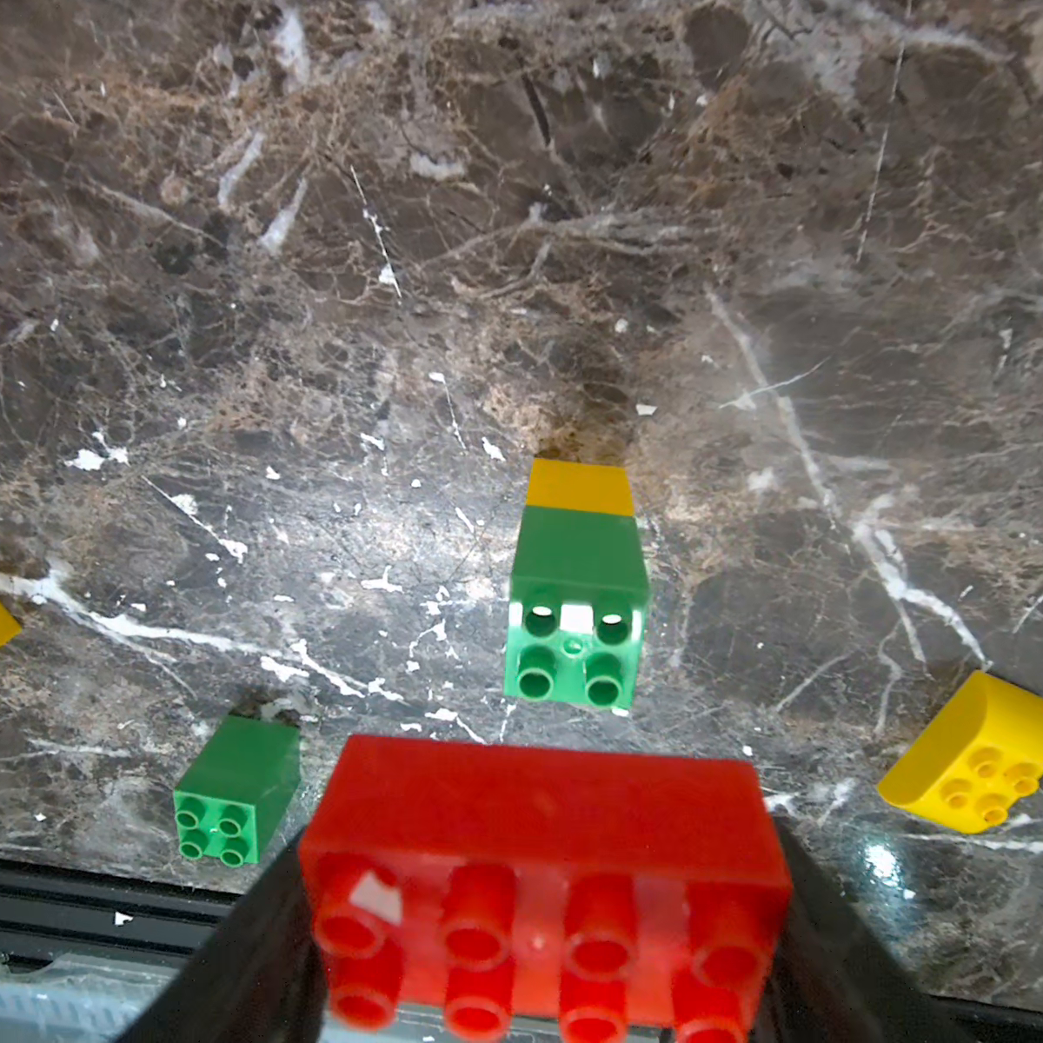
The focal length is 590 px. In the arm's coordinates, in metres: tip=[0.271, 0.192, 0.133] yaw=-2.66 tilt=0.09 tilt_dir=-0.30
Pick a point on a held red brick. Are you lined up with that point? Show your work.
Held red brick: at (545, 867)
Spot straight below the gripper: (544, 852)
Error right in the image ≈ 0.001 m
Error up in the image ≈ 0.017 m (measured parallel to the ground, though from here the point appears below the landing spot)
Image right, in the arm's axes = (cos(yaw), sin(yaw)) = (cos(-2.66), sin(-2.66)) = (-0.886, -0.463)
Image up, in the arm's axes = (-sin(yaw), cos(yaw)) = (0.463, -0.886)
Move = error right * image right + error up * image up = 0.001 * (-0.886, -0.463) + 0.017 * (0.463, -0.886) = (0.007, -0.016) m
New position = tip + move = (0.271, 0.192) + (0.007, -0.016) = (0.278, 0.176) m
Length of the move = sqrt(0.007^2 + (-0.016)^2) = 0.017 m
Lined up (within 0.02 m)? 0.017 < 0.02, so yes
